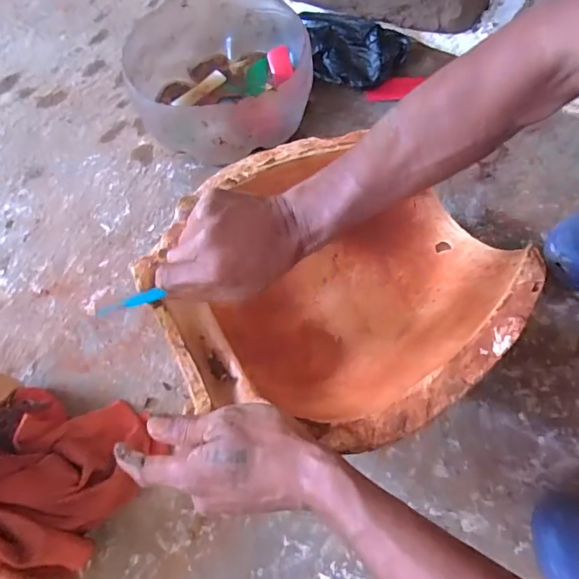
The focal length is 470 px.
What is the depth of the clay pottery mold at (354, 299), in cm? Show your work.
Endpoints: (180, 199), (469, 391)
True size: about 35.8 cm
Size in the image = sqrt((469 - 180)^2 + (391 - 199)^2) = 347 px
Distance from the camera = focal length * true size / size in the image = 470 * 35.8 / 347 = 48.5 cm
